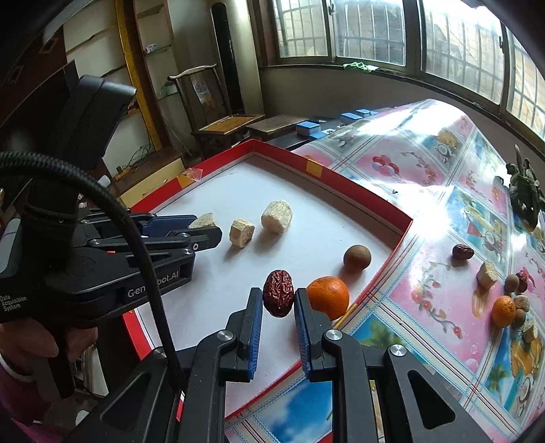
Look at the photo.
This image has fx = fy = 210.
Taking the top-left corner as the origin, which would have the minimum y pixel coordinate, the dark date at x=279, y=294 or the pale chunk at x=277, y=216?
the pale chunk
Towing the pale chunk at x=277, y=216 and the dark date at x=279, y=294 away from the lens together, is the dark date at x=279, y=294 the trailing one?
yes
